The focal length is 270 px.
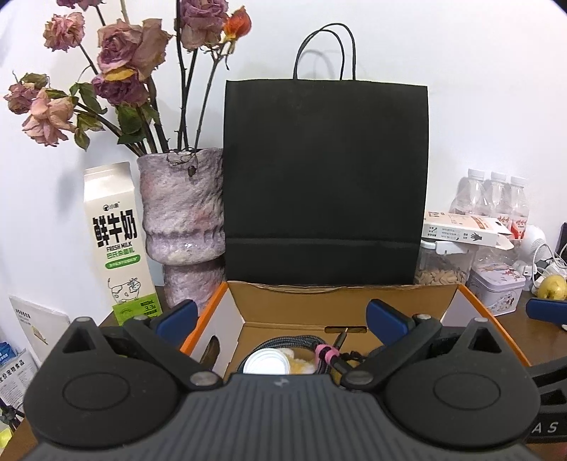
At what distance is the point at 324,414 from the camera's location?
46 millimetres

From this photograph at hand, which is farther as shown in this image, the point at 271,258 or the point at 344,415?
the point at 271,258

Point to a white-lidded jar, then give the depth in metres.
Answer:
(267,362), 0.206 metres

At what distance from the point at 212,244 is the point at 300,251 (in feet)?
0.378

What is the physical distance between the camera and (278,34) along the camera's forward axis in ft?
1.109

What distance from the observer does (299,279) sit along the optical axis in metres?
0.339

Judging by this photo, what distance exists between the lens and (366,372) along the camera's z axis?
6.1 centimetres

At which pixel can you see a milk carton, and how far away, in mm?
(117, 245), 296 mm

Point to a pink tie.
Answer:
[328, 353]

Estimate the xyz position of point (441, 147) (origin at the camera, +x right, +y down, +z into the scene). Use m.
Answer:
(0.277, -0.153, 0.379)

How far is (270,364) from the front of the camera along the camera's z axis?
0.205m

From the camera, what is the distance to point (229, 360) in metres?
0.283

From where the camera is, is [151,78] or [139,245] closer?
[151,78]

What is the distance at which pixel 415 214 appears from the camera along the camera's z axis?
11.73 inches

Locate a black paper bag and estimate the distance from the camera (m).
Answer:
(324,177), 0.303 m

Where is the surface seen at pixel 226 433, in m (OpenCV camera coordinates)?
(-0.011, 0.038, 0.040)

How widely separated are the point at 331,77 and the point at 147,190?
0.321 m

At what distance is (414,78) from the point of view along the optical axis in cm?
34.5

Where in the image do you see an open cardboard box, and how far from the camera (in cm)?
(291, 301), 33.6 cm

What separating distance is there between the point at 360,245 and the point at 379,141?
0.423ft

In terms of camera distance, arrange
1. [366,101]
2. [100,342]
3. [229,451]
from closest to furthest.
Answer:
[229,451] → [100,342] → [366,101]

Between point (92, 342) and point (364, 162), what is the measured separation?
302 millimetres
